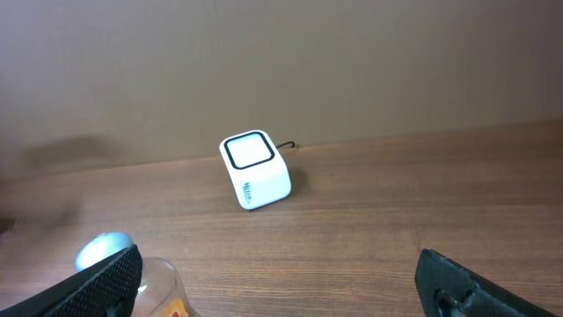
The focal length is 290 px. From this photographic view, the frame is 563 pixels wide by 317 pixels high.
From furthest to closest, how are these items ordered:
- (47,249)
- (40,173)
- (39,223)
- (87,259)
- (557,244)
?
(40,173) > (39,223) > (47,249) > (557,244) > (87,259)

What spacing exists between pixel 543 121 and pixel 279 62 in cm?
51.0

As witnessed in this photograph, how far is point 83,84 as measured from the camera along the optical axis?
25.97 inches

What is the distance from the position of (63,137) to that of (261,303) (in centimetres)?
73.5

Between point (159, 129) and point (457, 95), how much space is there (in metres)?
0.64

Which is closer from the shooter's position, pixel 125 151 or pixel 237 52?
pixel 237 52

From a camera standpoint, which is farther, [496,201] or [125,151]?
[125,151]

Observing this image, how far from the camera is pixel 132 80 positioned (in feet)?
2.08

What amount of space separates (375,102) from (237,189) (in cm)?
32.6

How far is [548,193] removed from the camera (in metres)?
0.36

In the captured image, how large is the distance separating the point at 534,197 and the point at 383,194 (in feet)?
0.59

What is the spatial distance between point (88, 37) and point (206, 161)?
36.2 cm

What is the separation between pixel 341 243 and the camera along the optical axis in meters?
0.35

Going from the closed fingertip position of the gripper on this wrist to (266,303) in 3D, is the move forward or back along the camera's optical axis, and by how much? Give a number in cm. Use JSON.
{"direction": "forward", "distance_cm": 20.2}

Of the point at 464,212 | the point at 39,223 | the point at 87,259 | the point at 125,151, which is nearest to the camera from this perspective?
the point at 87,259

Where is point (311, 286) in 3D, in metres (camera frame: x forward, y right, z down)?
(0.305, 0.035, 0.138)

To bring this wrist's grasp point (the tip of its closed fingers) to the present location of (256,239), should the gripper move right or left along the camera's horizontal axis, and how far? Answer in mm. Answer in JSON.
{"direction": "left", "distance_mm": 30}

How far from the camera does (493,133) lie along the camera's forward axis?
52.1cm

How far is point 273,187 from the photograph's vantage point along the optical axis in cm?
45.4

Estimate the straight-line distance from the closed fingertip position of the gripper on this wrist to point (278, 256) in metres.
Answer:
0.27

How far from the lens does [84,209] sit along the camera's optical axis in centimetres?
57.4

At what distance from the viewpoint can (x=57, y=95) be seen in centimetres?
68.4

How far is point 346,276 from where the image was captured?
0.31 m

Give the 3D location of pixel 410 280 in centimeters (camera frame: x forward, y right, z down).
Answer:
(28.8, 13.4, 12.5)

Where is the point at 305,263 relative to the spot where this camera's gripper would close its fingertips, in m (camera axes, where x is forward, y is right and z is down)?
(0.240, 0.032, 0.090)

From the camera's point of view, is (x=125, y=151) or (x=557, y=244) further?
(x=125, y=151)

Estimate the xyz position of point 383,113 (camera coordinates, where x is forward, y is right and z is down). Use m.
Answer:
(0.574, 0.210, -0.090)
